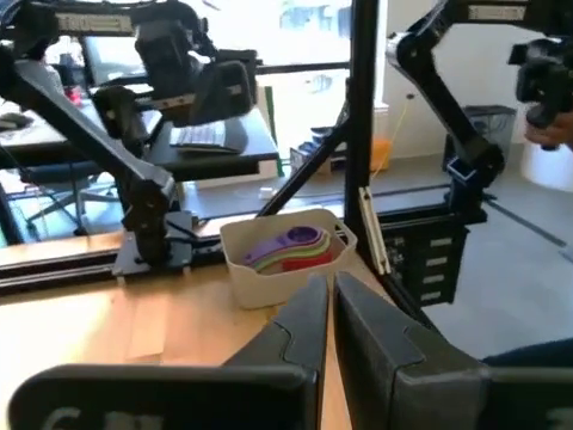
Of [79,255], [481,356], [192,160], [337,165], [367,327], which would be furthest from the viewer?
[337,165]

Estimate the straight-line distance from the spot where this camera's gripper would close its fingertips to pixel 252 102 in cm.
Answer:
42.9

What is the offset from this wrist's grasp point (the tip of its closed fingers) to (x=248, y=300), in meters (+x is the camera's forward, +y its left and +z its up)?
(0.449, 0.066, -0.103)

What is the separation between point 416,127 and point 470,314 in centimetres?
190.8

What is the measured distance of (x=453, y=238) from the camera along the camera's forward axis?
75.5 cm

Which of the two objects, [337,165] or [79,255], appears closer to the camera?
[79,255]

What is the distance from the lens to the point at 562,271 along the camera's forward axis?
1986 millimetres

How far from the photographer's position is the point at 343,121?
2.048ft

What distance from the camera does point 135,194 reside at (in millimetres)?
595

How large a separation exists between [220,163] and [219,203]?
2.12 meters

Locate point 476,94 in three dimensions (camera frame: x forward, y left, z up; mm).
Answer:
(3067, -1525, 961)

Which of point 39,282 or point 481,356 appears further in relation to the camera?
point 481,356

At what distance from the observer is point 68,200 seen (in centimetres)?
272.6

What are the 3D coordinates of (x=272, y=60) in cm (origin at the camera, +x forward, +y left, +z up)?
(322.1, 11.3, 128.5)

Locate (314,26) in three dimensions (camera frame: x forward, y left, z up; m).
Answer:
(3.167, -0.230, 1.541)

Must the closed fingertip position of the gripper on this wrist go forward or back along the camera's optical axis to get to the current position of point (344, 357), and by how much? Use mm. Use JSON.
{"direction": "back", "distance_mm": 21}

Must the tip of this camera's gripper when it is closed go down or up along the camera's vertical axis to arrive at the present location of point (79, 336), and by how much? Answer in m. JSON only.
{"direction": "down", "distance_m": 0.147}

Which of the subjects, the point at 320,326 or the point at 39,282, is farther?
the point at 39,282

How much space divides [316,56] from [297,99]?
0.39 metres

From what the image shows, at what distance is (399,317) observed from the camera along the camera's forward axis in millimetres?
77

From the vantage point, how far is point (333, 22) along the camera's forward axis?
3.17 metres

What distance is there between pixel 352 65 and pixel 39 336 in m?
0.60

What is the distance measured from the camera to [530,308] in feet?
5.70

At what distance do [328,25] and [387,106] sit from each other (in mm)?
830

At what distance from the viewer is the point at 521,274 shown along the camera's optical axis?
1978mm

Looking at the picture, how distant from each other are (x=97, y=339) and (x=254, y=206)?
250.5 centimetres

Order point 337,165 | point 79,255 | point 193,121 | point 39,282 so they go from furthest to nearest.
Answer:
point 337,165
point 79,255
point 39,282
point 193,121
